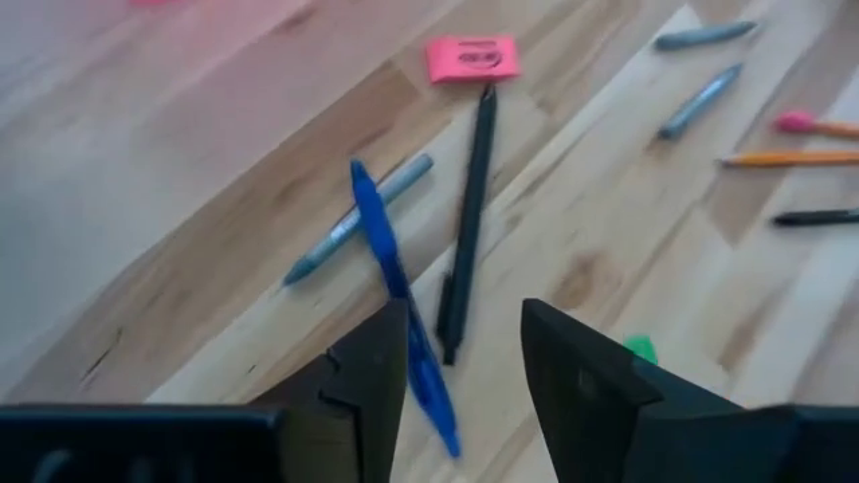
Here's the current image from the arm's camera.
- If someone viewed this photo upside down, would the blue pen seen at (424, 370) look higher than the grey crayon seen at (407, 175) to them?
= yes
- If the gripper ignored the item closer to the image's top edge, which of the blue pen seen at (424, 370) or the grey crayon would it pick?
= the blue pen
